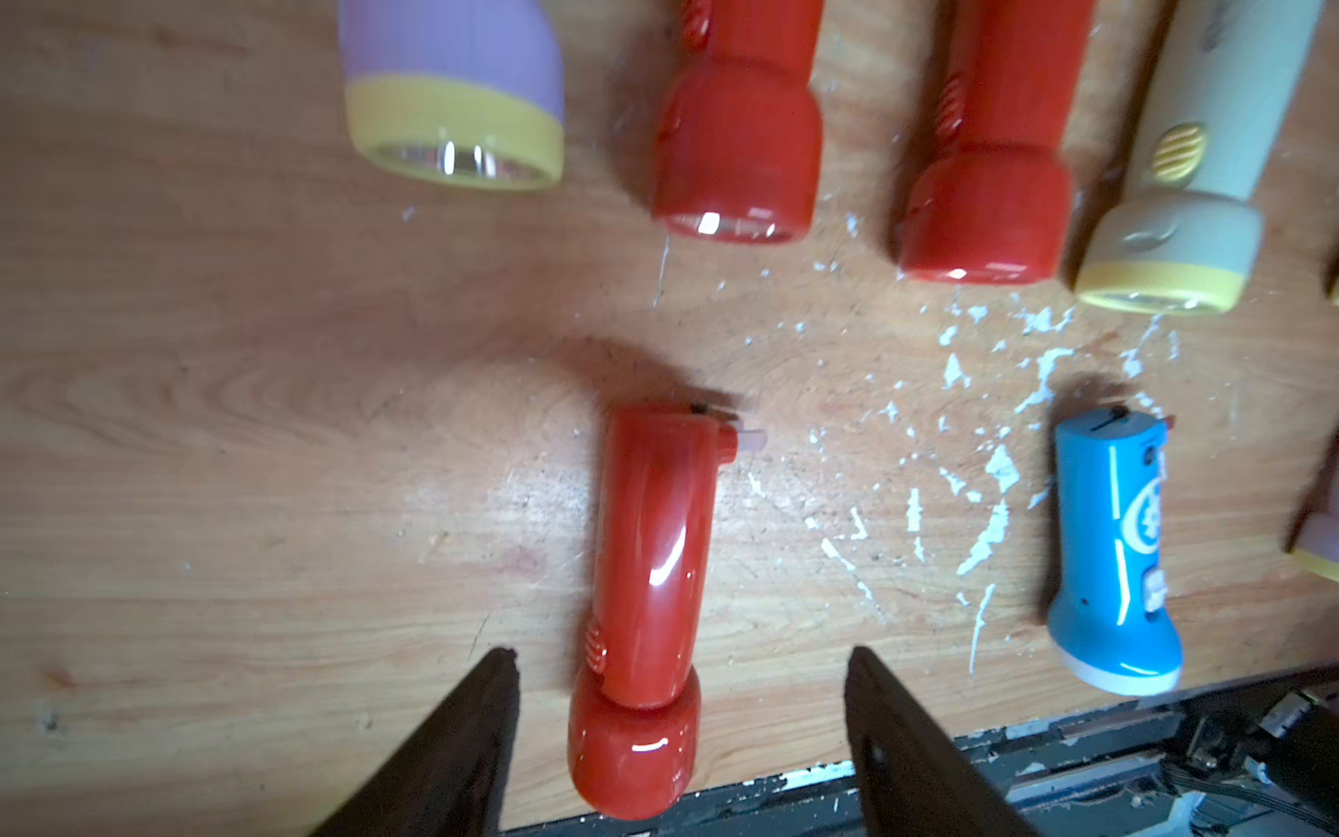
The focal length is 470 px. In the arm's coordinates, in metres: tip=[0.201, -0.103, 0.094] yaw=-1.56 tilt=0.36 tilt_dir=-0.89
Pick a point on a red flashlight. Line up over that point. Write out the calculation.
Red flashlight: pixel (645, 549)
Going straight down, the gripper lands at: (634, 552)
Gap right in the picture: about 0.003 m
Gap up in the picture: about 0.001 m
Picture right, in the arm's axes = (cos(yaw), sin(yaw)) = (cos(-1.56), sin(-1.56)) = (0.011, -1.000)
Picture up, in the arm's axes = (-sin(yaw), cos(yaw)) = (1.000, 0.011)
Move = gap right * picture right + gap up * picture up = 0.003 * (0.011, -1.000) + 0.001 * (1.000, 0.011) = (0.001, -0.003) m
Target = tip + move = (0.201, -0.103) + (0.001, -0.003) = (0.202, -0.106) m
Length of the move = sqrt(0.001^2 + (-0.003)^2) = 0.003 m
Lined up already (within 0.02 m)? 0.003 < 0.02, so yes
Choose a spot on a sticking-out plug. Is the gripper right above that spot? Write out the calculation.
Sticking-out plug: pixel (749, 439)
Going straight down, the gripper lands at: (634, 552)
Gap right in the picture: about 0.051 m
Gap up in the picture: about 0.017 m
Picture right, in the arm's axes = (cos(yaw), sin(yaw)) = (cos(-1.56), sin(-1.56)) = (0.011, -1.000)
Picture up, in the arm's axes = (-sin(yaw), cos(yaw)) = (1.000, 0.011)
Move = gap right * picture right + gap up * picture up = 0.051 * (0.011, -1.000) + 0.017 * (1.000, 0.011) = (0.018, -0.051) m
Target = tip + move = (0.201, -0.103) + (0.018, -0.051) = (0.219, -0.154) m
Length of the move = sqrt(0.018^2 + (-0.051)^2) = 0.054 m
Lined up (within 0.02 m)? 0.054 >= 0.02, so no
